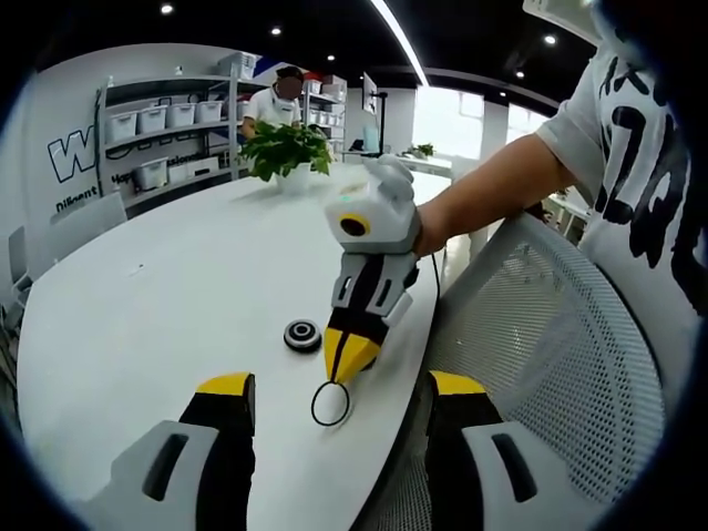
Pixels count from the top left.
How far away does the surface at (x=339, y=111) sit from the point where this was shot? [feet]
13.4 ft from the camera.
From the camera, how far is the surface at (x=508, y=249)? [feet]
Estimated at 0.8 ft.
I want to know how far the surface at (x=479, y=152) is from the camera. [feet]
Estimated at 14.2 ft.
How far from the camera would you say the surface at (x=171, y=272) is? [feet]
The camera is 1.2 ft from the surface at (x=171, y=272).
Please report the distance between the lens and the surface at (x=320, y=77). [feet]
I'd estimate 11.9 ft.
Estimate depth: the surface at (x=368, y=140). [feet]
6.5 ft from the camera.
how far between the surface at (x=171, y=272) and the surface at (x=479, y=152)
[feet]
18.8 ft or so.
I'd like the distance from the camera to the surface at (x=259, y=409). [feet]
The depth is 0.6 ft.
